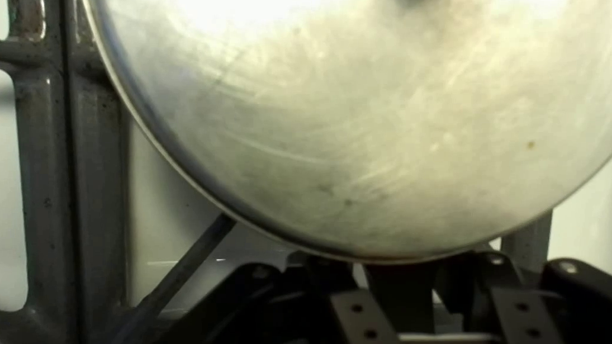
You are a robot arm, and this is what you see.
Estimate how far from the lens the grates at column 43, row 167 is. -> 172mm
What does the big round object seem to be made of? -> It seems to be made of scuffed, shiny metal.
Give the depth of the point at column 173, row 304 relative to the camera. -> 210mm
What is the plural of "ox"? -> Oxen
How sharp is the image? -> Somewhat soft and grainy
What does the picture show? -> A close view of a large, round, shiny silver object, perhaps a pot lid or pan, over dark grates on a white surface, with black gripper parts at the bottom edge.
